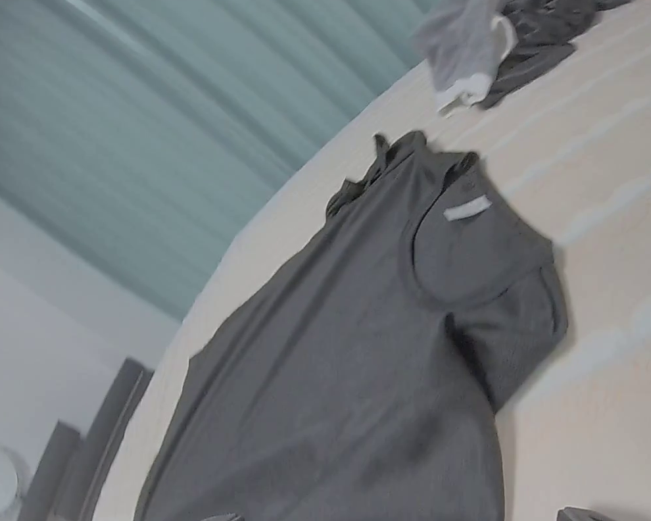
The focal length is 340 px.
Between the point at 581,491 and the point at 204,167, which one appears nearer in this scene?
the point at 581,491

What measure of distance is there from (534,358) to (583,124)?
20.1cm

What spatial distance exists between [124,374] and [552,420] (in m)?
2.744

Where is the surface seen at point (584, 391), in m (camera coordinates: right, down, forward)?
(0.094, 0.044, 0.095)

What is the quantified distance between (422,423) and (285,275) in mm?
347

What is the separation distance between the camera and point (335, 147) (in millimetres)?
1087

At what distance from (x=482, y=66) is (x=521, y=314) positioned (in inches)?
13.27

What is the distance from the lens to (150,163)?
1.929 m

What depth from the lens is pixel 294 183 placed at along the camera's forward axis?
1.242 metres

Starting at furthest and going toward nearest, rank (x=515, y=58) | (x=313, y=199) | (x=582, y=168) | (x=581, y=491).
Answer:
(x=313, y=199) > (x=515, y=58) > (x=582, y=168) > (x=581, y=491)

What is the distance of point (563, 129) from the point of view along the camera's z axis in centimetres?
22.2

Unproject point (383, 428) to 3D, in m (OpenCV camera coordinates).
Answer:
(0.028, 0.086, 0.159)

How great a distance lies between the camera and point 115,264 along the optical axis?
7.961 ft

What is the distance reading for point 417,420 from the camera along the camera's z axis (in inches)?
5.64

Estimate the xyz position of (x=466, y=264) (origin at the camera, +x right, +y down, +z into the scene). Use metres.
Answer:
(0.086, 0.000, 0.199)

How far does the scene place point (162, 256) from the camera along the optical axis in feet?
7.677

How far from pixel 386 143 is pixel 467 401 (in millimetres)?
425

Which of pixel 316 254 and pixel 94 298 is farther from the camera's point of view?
pixel 94 298

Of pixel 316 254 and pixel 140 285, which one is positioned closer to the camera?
pixel 316 254

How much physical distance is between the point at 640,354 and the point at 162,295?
2.862 m

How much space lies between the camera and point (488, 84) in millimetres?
344

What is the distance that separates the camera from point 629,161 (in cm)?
15.1

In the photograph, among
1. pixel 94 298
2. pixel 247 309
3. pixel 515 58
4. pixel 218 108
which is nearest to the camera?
pixel 515 58
